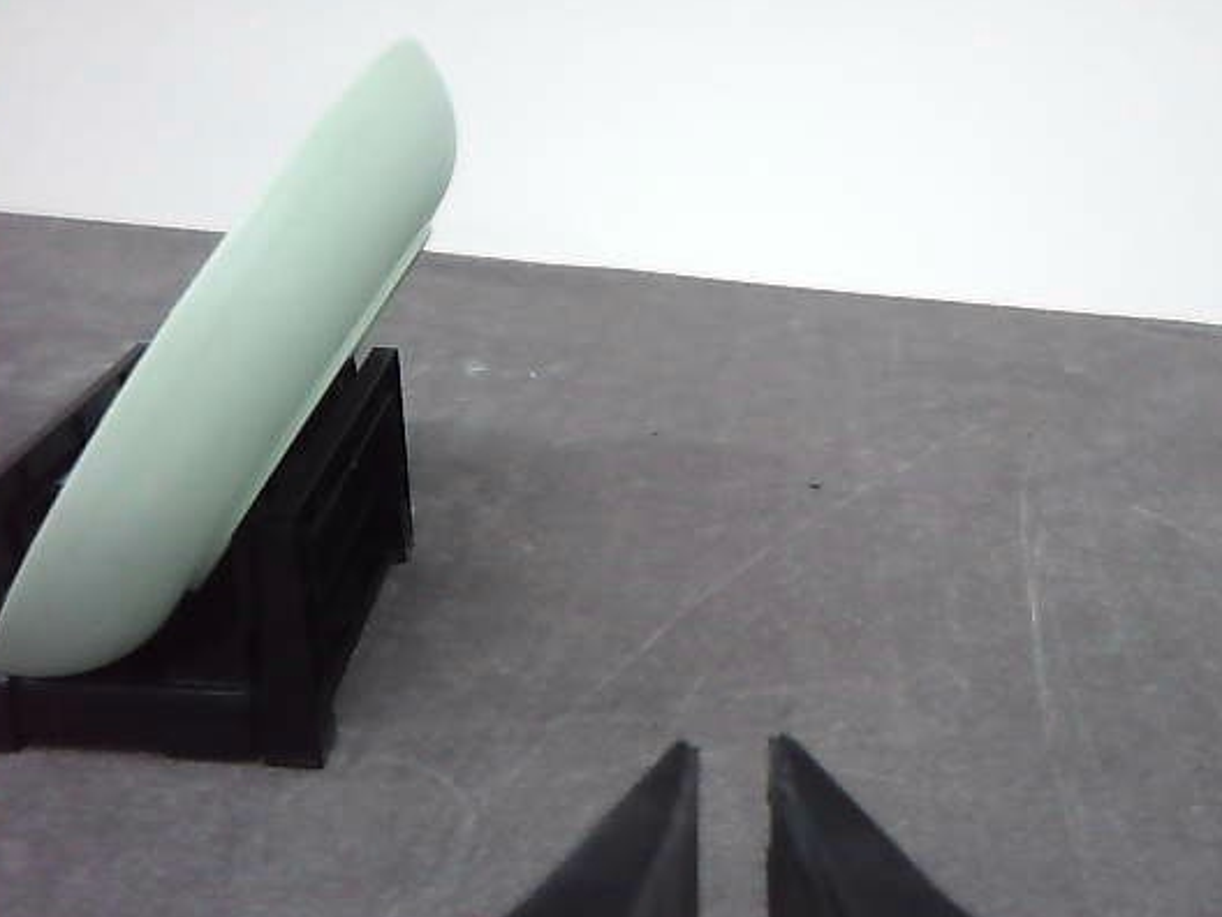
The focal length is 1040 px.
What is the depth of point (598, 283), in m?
0.681
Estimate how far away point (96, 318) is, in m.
0.542
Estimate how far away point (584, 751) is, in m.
0.307
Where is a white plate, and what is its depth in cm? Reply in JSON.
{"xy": [253, 343], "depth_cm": 21.2}
